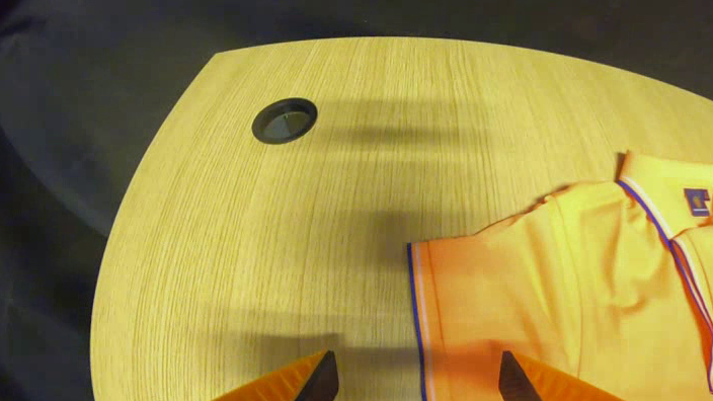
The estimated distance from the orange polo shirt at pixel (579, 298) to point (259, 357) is 20.5 centimetres.
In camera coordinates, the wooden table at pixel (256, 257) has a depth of 20.2 centimetres.
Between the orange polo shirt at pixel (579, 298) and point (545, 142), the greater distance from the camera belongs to point (545, 142).
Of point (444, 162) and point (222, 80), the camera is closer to point (444, 162).
